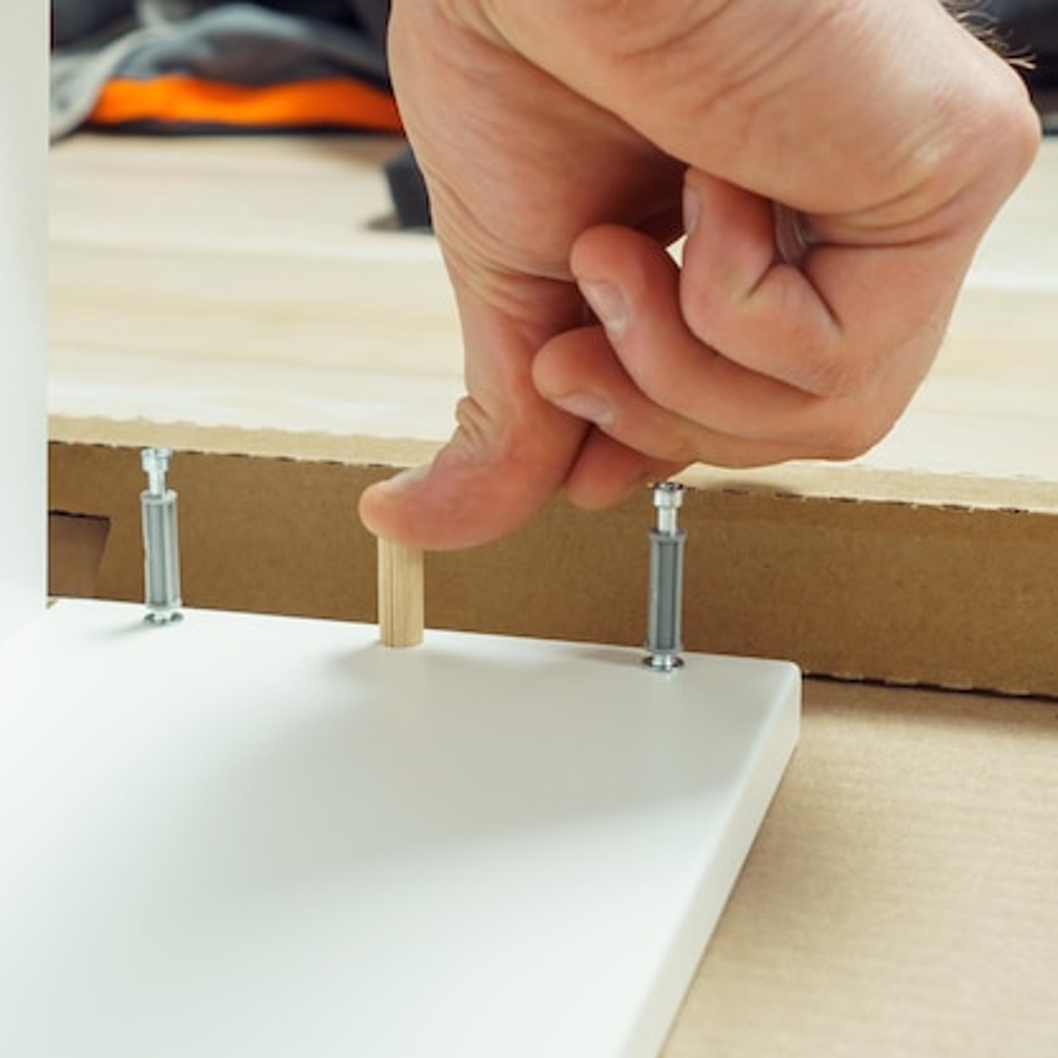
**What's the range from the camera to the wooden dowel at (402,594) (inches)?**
It's 24.3 in away.

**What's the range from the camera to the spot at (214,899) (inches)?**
It's 20.9 in away.

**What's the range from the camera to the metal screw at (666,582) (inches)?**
It's 24.0 in away.

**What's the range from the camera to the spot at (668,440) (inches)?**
It's 23.9 in away.

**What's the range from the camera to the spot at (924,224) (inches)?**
It's 21.7 in away.

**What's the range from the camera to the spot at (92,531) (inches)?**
It's 27.3 in away.

